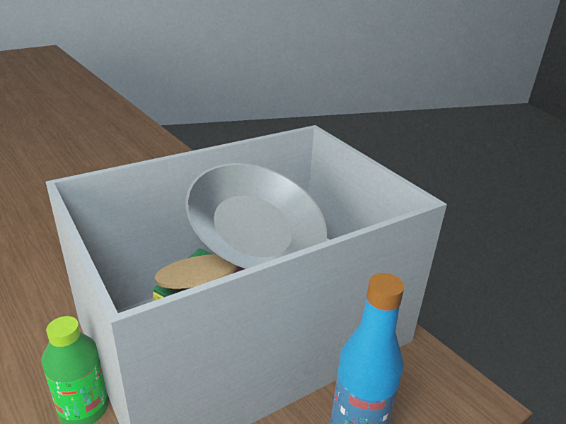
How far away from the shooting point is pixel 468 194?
99.47 inches

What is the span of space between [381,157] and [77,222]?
2399 millimetres

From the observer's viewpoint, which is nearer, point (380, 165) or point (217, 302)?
point (217, 302)

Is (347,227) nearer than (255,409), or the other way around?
(255,409)

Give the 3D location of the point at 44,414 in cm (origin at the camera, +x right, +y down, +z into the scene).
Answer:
(-27.0, 23.0, 56.8)

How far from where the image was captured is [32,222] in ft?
2.92

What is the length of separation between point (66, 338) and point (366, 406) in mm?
302

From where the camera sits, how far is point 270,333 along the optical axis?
509mm

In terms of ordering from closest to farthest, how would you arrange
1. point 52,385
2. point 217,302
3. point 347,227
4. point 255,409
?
point 217,302
point 52,385
point 255,409
point 347,227

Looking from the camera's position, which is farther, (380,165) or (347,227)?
(347,227)

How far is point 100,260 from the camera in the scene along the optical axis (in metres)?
0.66

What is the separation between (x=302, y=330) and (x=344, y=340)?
0.08m

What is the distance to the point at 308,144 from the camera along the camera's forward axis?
75.5cm

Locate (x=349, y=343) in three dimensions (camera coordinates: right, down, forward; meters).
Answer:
(0.062, 0.124, 0.471)

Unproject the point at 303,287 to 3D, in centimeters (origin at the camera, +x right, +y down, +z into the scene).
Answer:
(2.1, 7.6, 50.2)

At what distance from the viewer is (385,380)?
1.492 feet

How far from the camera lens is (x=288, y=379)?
56.8 cm

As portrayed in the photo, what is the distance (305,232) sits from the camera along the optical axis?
620 millimetres

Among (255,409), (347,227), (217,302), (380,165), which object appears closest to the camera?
(217,302)

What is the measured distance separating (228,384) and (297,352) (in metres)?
0.08

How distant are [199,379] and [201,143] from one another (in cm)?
252.5

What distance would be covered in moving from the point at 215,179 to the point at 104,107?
894mm

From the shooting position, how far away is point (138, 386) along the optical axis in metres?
0.44
